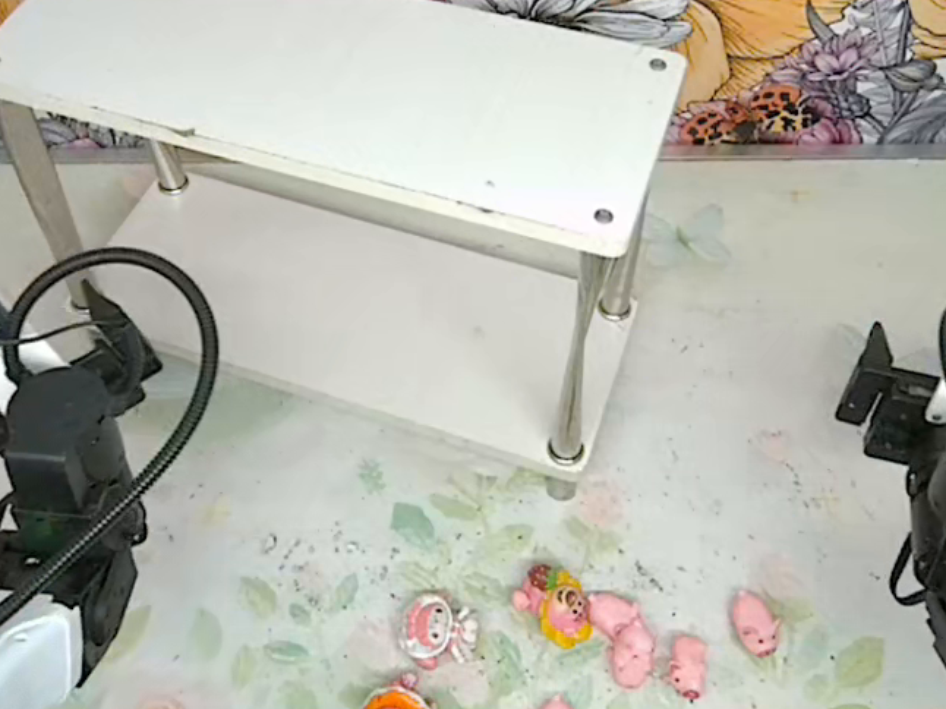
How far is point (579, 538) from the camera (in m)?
0.946
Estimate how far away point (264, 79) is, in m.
0.802
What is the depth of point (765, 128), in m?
1.269
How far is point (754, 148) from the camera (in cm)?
129.3
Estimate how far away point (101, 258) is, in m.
0.672
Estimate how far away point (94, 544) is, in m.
0.602
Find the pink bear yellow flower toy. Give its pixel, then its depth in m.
(561, 599), 0.876 m
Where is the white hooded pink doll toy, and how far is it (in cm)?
(432, 630), 85.5 cm
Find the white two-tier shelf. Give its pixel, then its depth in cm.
(440, 214), 72.7 cm
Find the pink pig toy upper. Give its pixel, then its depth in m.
(621, 615), 0.884 m
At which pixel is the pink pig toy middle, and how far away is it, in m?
(690, 656), 0.863 m
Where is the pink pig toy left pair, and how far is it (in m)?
(630, 649), 0.852 m
